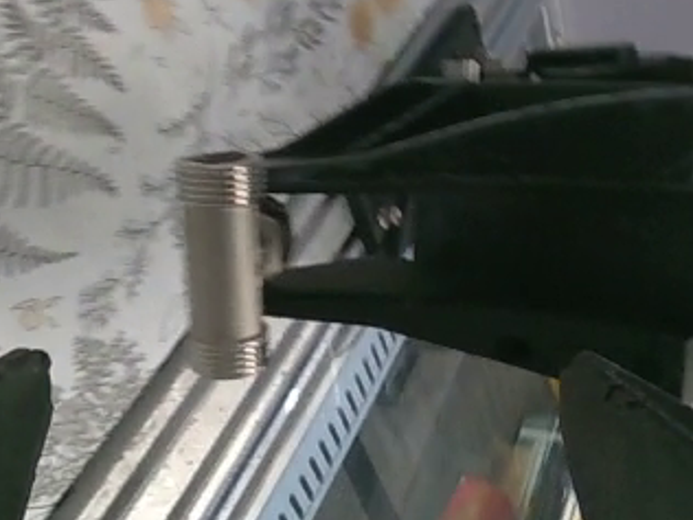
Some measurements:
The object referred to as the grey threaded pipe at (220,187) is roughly 5.3 centimeters long.
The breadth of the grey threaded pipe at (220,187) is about 1.6 centimeters.
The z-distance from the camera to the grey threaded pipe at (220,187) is 18.8 centimeters.
